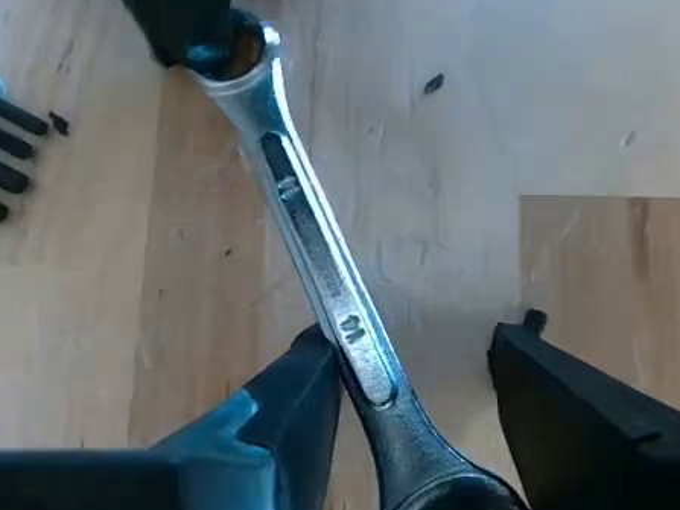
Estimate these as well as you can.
the shaft at [333, 290] z distance from camera	0.09 m
the point at [571, 446] depth from viewpoint	0.07 m
the point at [204, 264] distance from lens	0.10 m
the point at [581, 315] vs the point at [594, 459] depth delta	0.03 m
distance from camera to the point at [621, 353]	0.09 m
